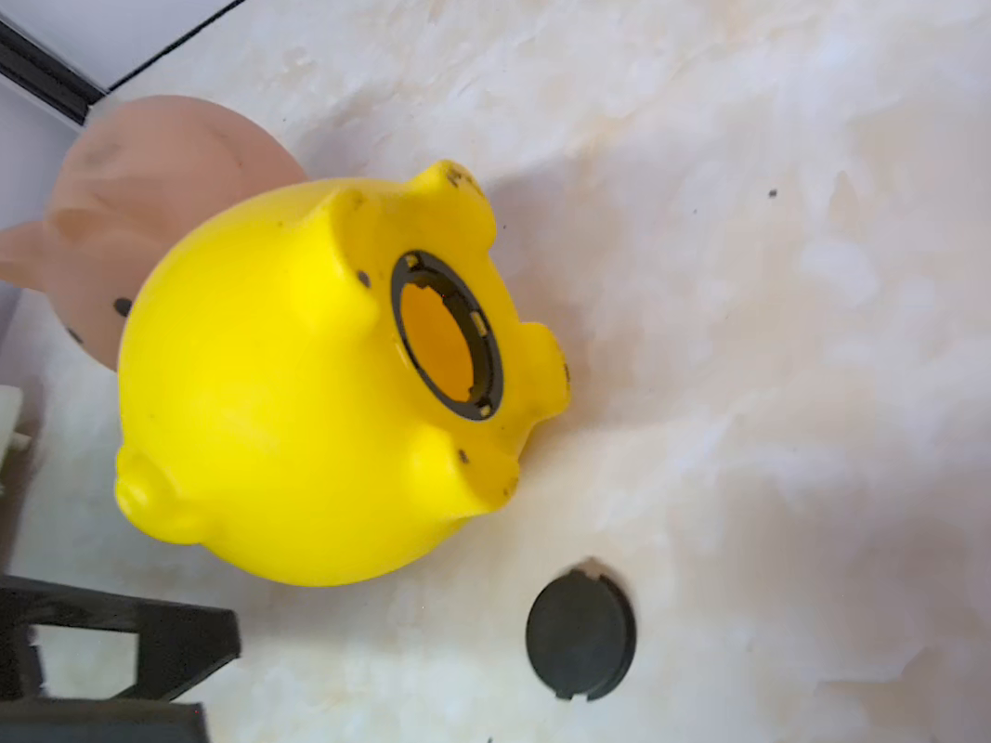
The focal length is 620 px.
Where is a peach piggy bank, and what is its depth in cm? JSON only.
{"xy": [164, 162], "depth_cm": 23.9}
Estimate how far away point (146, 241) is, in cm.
22.4
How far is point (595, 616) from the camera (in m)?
0.19
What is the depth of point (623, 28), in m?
0.27
